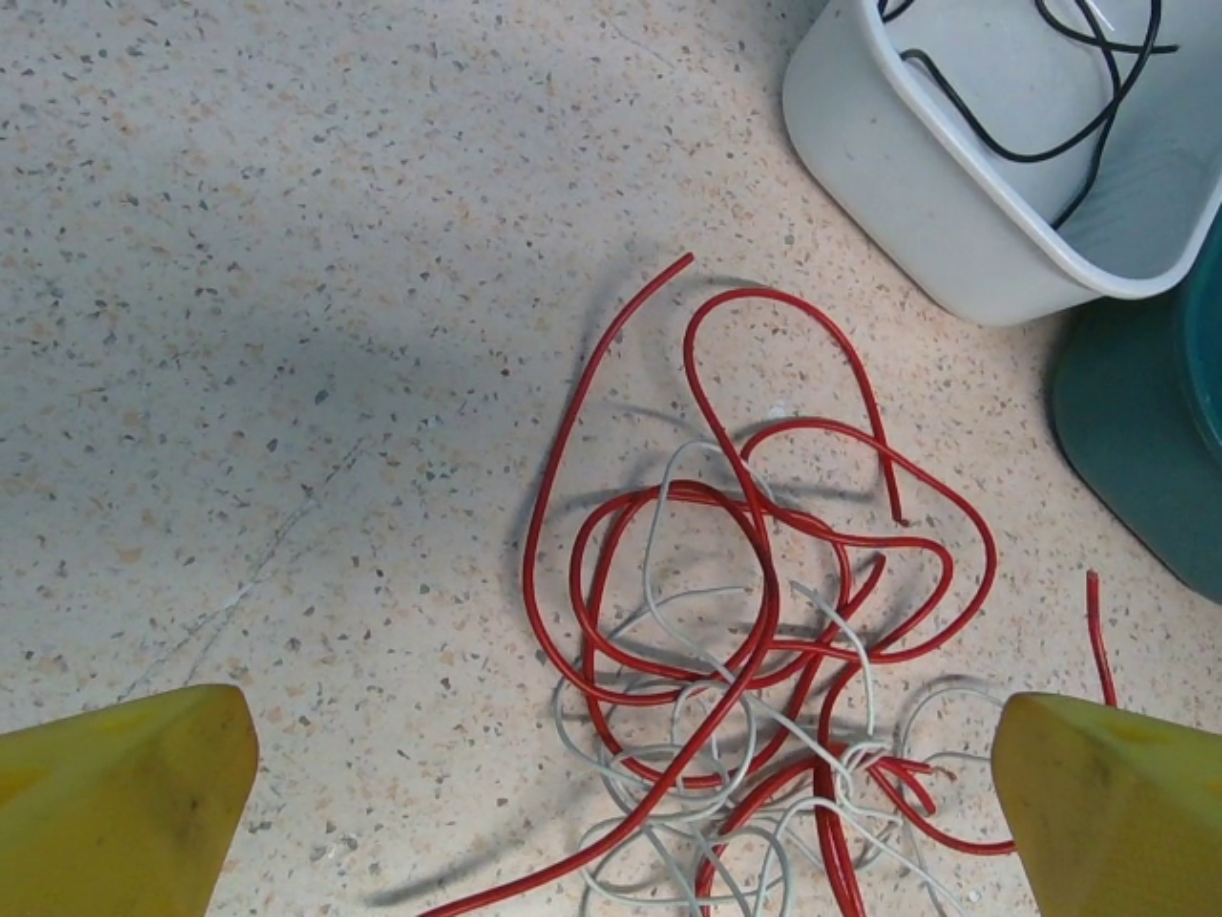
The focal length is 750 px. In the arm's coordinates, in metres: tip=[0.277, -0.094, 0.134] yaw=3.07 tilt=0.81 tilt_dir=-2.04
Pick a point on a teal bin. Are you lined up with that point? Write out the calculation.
Teal bin: pixel (1138, 371)
Where the gripper would land if it went straight down: (451, 688)
Error right in the picture: about 0.228 m
Error up in the picture: about 0.109 m
Picture right, in the arm's axes = (cos(yaw), sin(yaw)) = (cos(3.07), sin(3.07)) = (-0.997, 0.072)
Picture up, in the arm's axes = (-sin(yaw), cos(yaw)) = (-0.072, -0.997)
Move = error right * picture right + error up * picture up = 0.228 * (-0.997, 0.072) + 0.109 * (-0.072, -0.997) = (-0.235, -0.092) m
Target = tip + move = (0.277, -0.094) + (-0.235, -0.092) = (0.042, -0.186) m
Distance to move = sqrt((-0.235)^2 + (-0.092)^2) = 0.252 m
Lined up (within 0.02 m)? 0.252 >= 0.02, so no
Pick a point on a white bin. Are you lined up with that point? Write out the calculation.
White bin: pixel (961, 214)
Where the gripper would land if it went straight down: (451, 688)
Error right in the picture: about 0.151 m
Error up in the picture: about 0.153 m
Picture right, in the arm's axes = (cos(yaw), sin(yaw)) = (cos(3.07), sin(3.07)) = (-0.997, 0.072)
Picture up, in the arm's axes = (-sin(yaw), cos(yaw)) = (-0.072, -0.997)
Move = error right * picture right + error up * picture up = 0.151 * (-0.997, 0.072) + 0.153 * (-0.072, -0.997) = (-0.162, -0.142) m
Target = tip + move = (0.277, -0.094) + (-0.162, -0.142) = (0.115, -0.236) m
Distance to move = sqrt((-0.162)^2 + (-0.142)^2) = 0.215 m
Lined up (within 0.02 m)? 0.215 >= 0.02, so no
